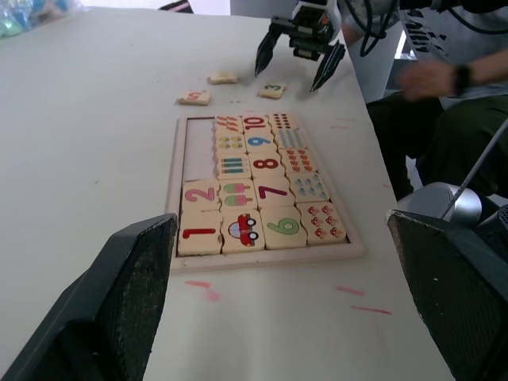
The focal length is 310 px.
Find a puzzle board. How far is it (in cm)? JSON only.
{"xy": [252, 194], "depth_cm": 23.7}
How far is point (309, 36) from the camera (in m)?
0.402
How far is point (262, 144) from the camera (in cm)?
29.3
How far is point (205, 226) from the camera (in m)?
0.210
